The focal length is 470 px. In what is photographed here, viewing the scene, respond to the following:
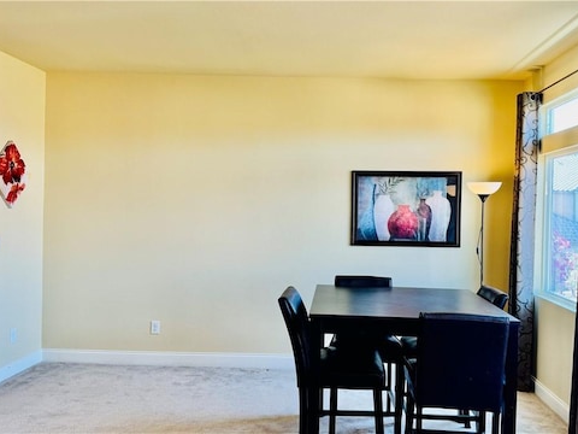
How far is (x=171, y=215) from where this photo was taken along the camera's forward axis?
176 inches

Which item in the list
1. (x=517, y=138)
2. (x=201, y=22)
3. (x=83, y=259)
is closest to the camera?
(x=201, y=22)

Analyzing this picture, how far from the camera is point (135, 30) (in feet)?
11.0

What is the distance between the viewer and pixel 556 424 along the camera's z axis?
3153 millimetres

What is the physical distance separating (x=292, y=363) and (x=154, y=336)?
1.32 metres

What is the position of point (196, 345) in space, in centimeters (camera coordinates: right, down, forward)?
(-86, 120, 445)

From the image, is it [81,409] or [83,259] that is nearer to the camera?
[81,409]

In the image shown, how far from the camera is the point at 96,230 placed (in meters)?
4.51

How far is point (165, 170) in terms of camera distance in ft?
14.6

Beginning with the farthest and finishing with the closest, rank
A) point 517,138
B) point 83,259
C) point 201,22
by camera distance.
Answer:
point 83,259, point 517,138, point 201,22

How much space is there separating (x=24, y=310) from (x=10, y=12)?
8.22 ft

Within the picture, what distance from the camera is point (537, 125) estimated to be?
3.74 metres

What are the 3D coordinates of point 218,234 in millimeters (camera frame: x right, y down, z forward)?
(-656, 164, 4434)

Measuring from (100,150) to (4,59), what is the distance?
101 cm

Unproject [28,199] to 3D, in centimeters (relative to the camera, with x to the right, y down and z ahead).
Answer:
(-232, -16, 433)

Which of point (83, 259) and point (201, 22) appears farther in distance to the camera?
point (83, 259)

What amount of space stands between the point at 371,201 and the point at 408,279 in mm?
804

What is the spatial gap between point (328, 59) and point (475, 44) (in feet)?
3.77

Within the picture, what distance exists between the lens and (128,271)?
4499 millimetres

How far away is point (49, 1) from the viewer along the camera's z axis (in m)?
2.96

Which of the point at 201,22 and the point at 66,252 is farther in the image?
the point at 66,252

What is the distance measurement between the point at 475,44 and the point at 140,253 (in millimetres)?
3397

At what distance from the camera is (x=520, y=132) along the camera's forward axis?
12.4 feet
